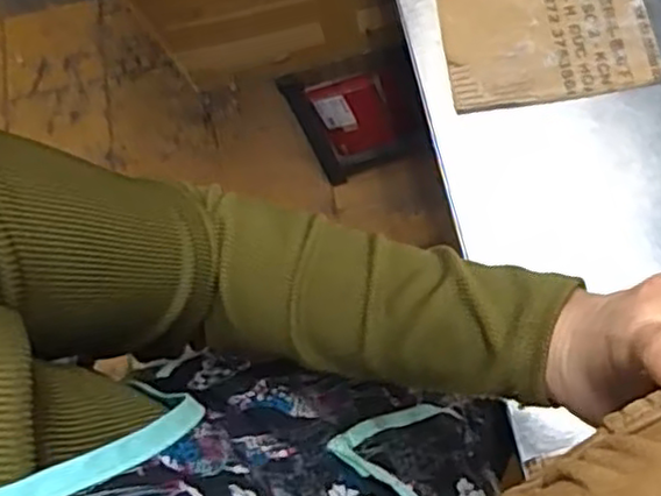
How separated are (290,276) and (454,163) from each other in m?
0.299

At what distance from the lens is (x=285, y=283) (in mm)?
377

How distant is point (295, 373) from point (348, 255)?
0.100 m

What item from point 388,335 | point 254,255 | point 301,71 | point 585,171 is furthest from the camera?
point 301,71

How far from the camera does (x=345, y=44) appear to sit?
1094 millimetres

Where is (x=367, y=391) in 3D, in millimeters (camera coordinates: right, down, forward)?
(24, 82, 453)

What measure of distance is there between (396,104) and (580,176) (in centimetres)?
82.3

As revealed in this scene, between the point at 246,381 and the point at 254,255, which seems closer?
the point at 254,255

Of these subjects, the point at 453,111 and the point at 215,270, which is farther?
the point at 453,111

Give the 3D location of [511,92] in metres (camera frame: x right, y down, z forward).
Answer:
(0.151, -0.129, 0.622)

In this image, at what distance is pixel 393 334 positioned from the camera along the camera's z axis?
1.125 ft

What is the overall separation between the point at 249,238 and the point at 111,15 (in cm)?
156.1

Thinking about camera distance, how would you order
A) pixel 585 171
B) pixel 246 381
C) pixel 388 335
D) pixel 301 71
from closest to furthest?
1. pixel 388 335
2. pixel 246 381
3. pixel 585 171
4. pixel 301 71

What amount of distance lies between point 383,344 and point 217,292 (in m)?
0.086

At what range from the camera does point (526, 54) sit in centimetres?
62.7

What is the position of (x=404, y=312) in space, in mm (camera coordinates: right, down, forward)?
(34, 28, 341)

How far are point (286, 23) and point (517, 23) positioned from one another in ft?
1.469

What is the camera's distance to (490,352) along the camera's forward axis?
1.035 feet

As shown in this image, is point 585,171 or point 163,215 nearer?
point 163,215

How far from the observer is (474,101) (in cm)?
62.4

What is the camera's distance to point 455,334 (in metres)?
0.326

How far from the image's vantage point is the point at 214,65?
1093 millimetres

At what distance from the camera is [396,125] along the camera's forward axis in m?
1.436
